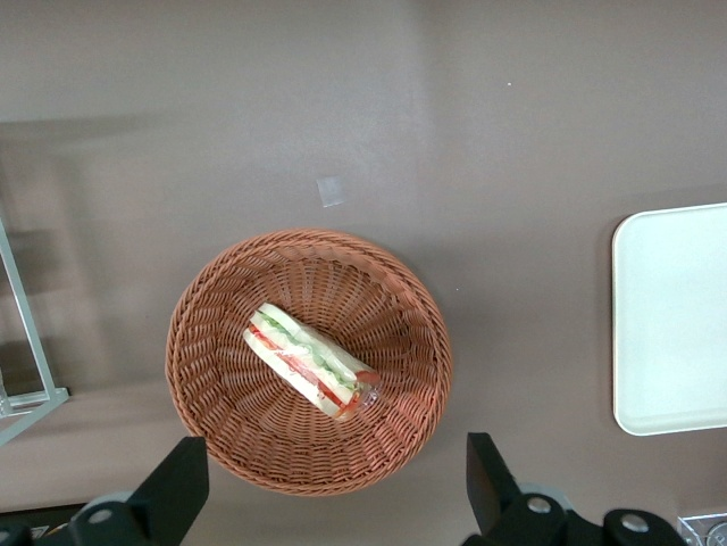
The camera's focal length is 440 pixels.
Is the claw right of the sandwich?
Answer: Yes.
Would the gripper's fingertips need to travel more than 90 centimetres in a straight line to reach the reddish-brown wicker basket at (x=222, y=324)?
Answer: No.
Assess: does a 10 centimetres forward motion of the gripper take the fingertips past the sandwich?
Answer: No.
